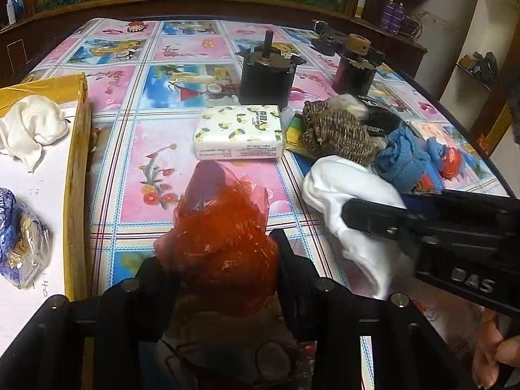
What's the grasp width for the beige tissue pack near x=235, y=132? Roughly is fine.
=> About 7 centimetres.
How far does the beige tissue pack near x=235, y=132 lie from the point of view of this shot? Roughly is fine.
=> Approximately 21 centimetres.
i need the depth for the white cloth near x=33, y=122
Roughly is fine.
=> Somewhere near 19 centimetres.
